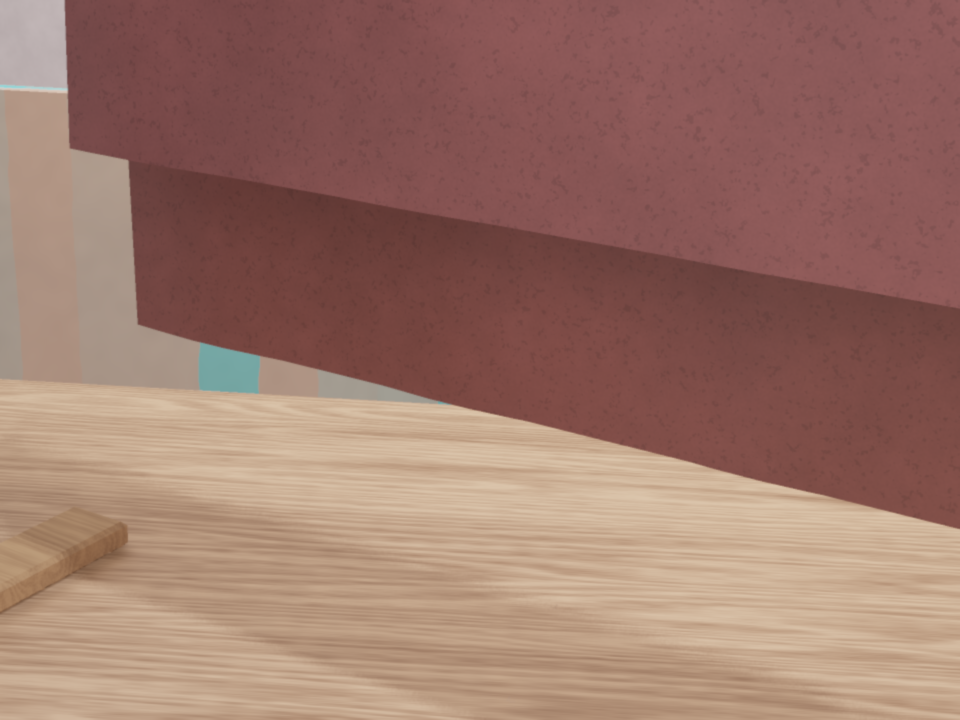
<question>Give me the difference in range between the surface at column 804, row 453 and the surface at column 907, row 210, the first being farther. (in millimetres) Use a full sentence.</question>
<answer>In this image, the surface at column 804, row 453 is behind the surface at column 907, row 210 by roughly 55 mm.</answer>
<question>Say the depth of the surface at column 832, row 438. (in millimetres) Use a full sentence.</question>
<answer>The depth of the surface at column 832, row 438 is 359 mm.</answer>
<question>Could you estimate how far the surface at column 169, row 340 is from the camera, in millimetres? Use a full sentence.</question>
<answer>The depth at the surface at column 169, row 340 is 1003 mm.</answer>
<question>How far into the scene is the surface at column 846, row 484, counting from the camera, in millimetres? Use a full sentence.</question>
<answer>Along the camera's viewing axis, the surface at column 846, row 484 is 361 mm out.</answer>
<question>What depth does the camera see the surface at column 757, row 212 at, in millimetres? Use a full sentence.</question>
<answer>The distance between the lens and the surface at column 757, row 212 is 325 mm.</answer>
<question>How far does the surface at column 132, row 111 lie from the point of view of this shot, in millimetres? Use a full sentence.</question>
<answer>From where the picture was taken, the surface at column 132, row 111 is about 409 mm away.</answer>
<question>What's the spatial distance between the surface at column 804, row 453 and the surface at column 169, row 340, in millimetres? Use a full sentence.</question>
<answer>The surface at column 804, row 453 and the surface at column 169, row 340 sit about 710 mm from each other.</answer>
